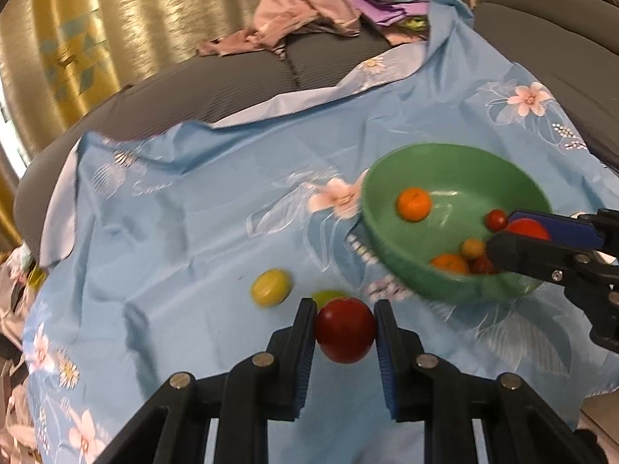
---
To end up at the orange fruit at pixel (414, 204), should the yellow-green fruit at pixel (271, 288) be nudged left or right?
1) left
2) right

2)

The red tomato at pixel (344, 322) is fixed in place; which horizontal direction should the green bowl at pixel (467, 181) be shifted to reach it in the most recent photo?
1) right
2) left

2)

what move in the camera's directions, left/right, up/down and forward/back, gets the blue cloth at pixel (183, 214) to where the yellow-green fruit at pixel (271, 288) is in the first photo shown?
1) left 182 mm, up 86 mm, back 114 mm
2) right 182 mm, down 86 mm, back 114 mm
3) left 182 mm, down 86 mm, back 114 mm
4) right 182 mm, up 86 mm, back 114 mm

2)

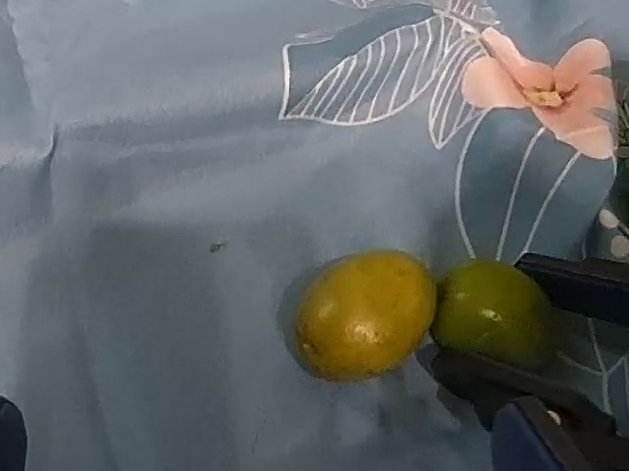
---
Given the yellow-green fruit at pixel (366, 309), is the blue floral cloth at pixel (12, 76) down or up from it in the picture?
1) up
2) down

1)

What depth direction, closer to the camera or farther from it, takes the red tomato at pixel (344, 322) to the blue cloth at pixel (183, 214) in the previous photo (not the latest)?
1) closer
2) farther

2)

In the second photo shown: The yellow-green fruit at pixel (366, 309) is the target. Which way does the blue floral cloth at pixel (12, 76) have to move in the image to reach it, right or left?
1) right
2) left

1)

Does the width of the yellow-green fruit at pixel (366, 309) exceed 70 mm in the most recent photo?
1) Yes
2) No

2)

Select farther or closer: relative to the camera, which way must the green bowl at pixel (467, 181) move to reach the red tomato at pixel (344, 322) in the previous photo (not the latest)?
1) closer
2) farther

1)

